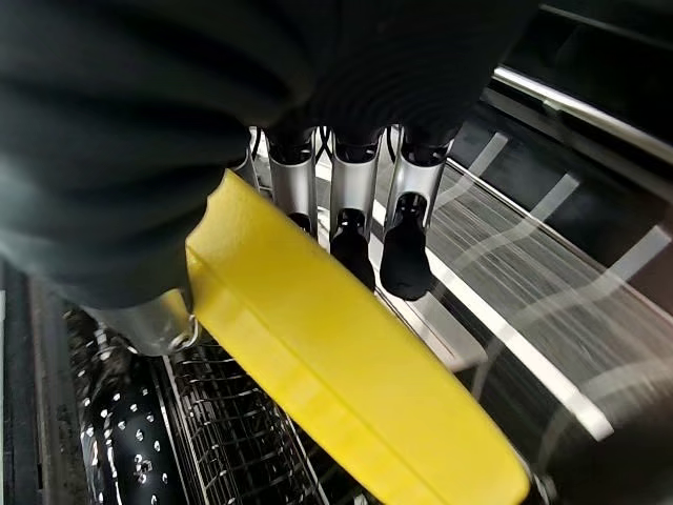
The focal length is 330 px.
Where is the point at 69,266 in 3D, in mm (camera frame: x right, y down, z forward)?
(-39, 0, 53)

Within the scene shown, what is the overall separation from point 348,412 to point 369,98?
0.07 meters

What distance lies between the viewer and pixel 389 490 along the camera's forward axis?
8.9 cm

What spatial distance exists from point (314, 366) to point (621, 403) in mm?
249

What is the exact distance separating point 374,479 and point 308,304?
5.0 centimetres

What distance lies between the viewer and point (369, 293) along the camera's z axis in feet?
0.29

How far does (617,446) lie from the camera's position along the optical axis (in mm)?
209

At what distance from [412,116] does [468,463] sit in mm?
90

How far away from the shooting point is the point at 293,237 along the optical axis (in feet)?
0.29

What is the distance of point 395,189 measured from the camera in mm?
143

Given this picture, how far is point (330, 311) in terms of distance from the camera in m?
0.09

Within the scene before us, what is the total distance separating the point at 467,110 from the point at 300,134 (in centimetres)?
5.0

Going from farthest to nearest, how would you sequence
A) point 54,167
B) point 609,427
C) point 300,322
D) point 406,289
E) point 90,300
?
point 609,427, point 406,289, point 300,322, point 90,300, point 54,167

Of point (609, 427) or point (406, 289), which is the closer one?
point (406, 289)

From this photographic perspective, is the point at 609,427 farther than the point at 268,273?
Yes

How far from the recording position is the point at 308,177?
0.451ft

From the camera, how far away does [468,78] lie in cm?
7.1

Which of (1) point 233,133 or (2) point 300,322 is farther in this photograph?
(2) point 300,322

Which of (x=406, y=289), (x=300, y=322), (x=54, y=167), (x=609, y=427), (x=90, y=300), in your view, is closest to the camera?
(x=54, y=167)

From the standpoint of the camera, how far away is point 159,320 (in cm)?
7.5

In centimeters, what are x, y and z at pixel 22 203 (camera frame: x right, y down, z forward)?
(-4.0, -0.9, 4.5)

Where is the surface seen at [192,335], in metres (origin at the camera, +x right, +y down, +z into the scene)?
(-0.035, 0.019, 0.093)

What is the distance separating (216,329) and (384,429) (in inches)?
2.01
